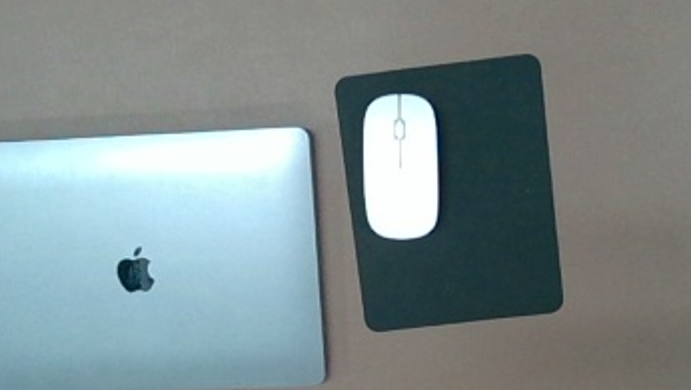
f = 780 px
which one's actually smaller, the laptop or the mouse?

mouse

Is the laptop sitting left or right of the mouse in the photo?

left

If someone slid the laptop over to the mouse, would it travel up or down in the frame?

up

